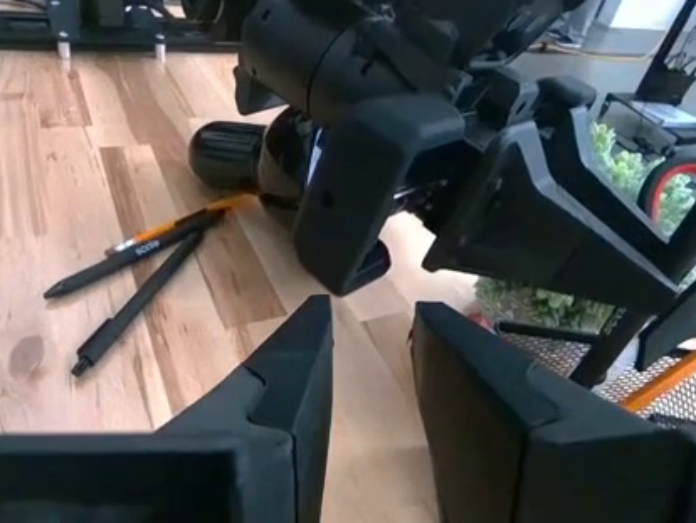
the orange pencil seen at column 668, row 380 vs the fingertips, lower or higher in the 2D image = lower
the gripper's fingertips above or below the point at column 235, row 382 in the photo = above
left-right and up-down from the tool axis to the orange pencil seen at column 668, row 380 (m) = right: 0.138, down: 0.092
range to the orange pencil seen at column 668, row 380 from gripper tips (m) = 0.194
